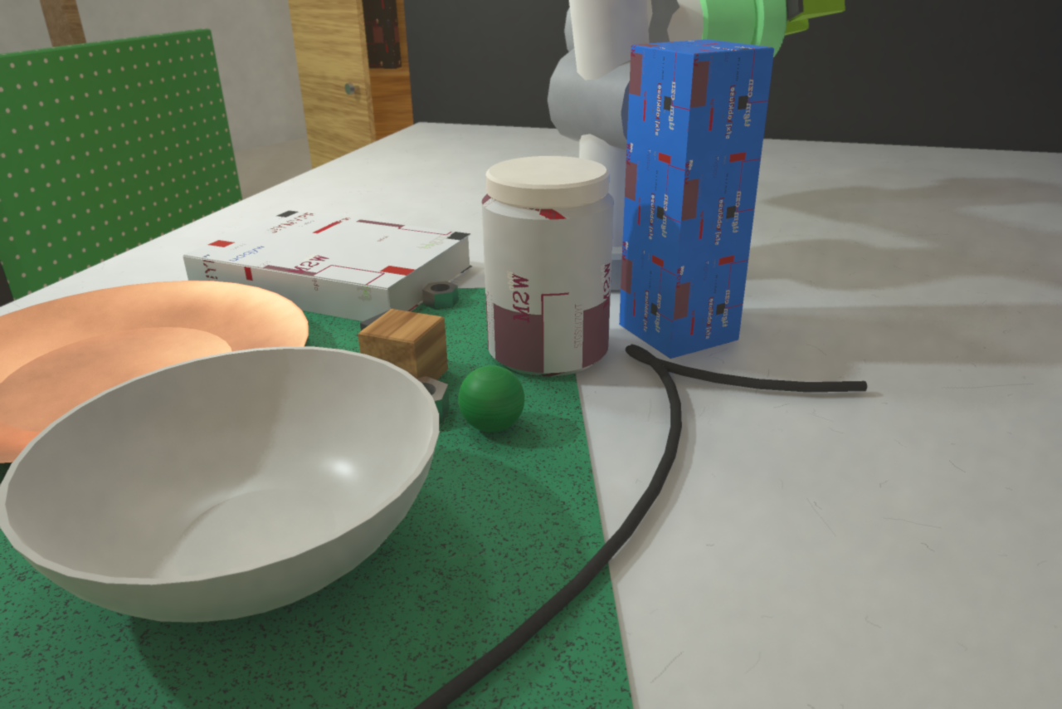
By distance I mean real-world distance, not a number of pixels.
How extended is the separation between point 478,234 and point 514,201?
338mm

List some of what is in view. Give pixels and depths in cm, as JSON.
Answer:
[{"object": "plate", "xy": [124, 343], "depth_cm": 57.4}, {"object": "nut", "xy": [440, 295], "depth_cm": 62.7}]

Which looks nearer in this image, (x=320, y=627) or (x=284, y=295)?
(x=320, y=627)

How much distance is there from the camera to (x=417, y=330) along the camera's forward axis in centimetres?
50.0

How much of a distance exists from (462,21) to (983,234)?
2.817ft

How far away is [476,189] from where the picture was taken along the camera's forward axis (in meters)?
0.965

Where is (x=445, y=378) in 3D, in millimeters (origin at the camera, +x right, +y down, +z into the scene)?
(-59, 16, 528)

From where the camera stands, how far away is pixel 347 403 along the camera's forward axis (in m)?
0.430

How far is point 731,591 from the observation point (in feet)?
1.153

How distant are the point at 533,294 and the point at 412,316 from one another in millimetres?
86

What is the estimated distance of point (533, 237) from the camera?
478 mm

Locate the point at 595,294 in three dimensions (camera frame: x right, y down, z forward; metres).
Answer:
(0.042, -0.039, 0.508)

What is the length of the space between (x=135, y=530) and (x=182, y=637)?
7.1cm

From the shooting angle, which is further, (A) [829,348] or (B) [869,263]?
(B) [869,263]

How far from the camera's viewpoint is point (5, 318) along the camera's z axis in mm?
578

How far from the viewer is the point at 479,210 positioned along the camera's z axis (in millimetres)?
886

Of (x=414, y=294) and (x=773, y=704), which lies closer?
(x=773, y=704)

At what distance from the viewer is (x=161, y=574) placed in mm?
355
